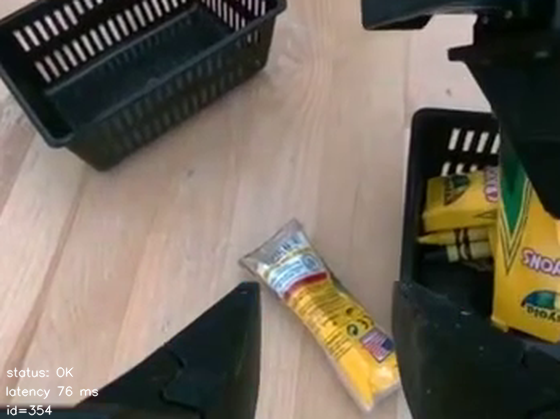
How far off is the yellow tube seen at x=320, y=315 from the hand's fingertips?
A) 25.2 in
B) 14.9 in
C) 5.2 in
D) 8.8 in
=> C) 5.2 in
